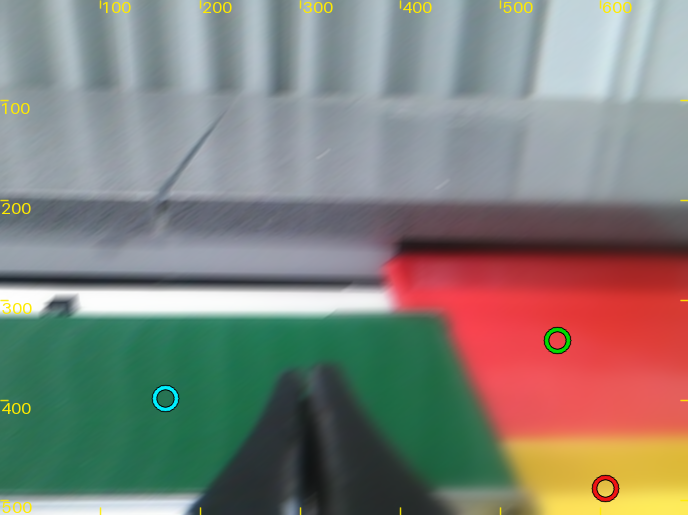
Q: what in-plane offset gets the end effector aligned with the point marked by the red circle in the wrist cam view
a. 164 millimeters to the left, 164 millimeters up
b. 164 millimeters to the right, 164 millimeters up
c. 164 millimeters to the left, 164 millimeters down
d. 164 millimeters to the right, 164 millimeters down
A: d. 164 millimeters to the right, 164 millimeters down
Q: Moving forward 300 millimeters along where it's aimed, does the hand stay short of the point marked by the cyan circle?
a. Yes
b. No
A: b. No
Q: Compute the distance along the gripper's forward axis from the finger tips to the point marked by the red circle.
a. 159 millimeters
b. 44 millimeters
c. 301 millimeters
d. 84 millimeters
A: a. 159 millimeters
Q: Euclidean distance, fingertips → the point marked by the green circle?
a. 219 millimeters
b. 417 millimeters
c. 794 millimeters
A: b. 417 millimeters
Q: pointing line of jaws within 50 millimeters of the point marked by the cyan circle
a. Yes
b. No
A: b. No
